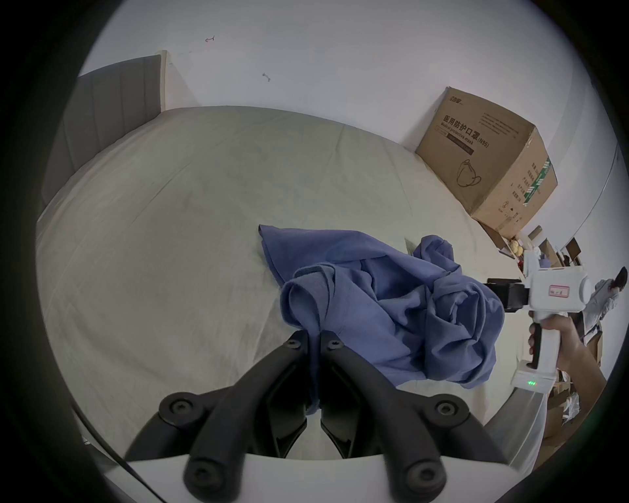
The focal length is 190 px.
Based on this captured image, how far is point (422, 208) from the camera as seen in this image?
43.3 centimetres

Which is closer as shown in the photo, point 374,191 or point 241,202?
point 241,202

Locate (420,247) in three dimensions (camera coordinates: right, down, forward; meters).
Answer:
(0.172, -0.008, 0.273)

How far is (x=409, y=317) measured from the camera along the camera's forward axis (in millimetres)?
193

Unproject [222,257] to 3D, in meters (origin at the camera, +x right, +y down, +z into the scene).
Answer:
(-0.112, 0.006, 0.209)

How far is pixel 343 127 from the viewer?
2.428 feet

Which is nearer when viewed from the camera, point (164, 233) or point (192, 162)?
point (164, 233)

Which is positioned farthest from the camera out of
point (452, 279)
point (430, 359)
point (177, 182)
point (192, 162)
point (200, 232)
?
point (192, 162)

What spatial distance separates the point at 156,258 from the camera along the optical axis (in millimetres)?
179

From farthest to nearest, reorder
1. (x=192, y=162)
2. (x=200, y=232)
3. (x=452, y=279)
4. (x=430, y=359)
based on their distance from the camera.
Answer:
(x=192, y=162) > (x=200, y=232) > (x=452, y=279) > (x=430, y=359)

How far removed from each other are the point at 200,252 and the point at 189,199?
0.115 metres

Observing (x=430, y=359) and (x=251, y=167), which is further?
(x=251, y=167)

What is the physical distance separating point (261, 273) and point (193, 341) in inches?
4.28

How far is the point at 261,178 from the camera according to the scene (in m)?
0.322

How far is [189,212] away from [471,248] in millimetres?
656

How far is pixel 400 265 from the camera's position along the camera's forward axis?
0.213 metres

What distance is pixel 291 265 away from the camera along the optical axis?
0.214 metres

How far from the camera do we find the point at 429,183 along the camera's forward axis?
1.942 feet

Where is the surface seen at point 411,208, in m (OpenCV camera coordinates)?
(0.238, -0.107, 0.410)

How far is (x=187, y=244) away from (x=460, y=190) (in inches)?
37.43

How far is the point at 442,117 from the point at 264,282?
1.184 m

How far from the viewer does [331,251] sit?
0.722ft

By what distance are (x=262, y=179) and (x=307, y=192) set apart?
0.088 m
